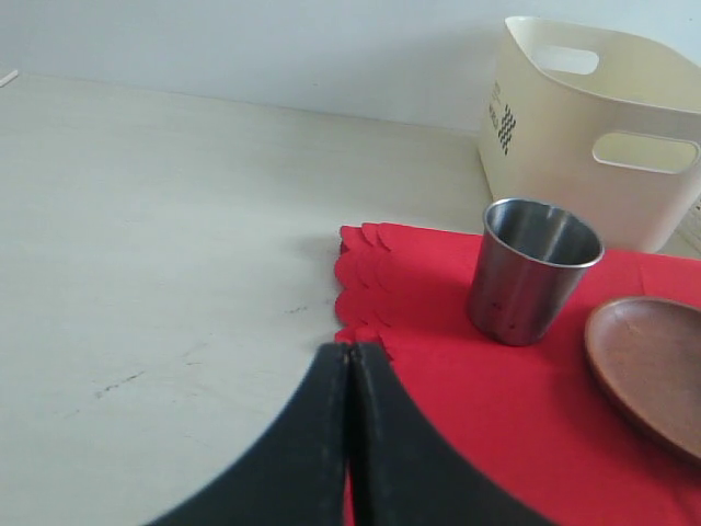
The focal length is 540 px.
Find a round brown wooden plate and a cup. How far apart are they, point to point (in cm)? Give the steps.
Round brown wooden plate: at (643, 340), depth ~ 36.2 cm
Cup: at (539, 249), depth ~ 36.1 cm
Gap across the image ~ 9.2 cm
Depth gap = 36.2 - 36.1 = 0.1 cm
Straight-line distance = sqrt(gap across the image**2 + depth gap**2) = sqrt(9.2**2 + 0.1**2) = 9.2 cm
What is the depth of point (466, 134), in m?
0.65
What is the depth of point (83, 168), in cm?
48.5
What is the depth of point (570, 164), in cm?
41.5
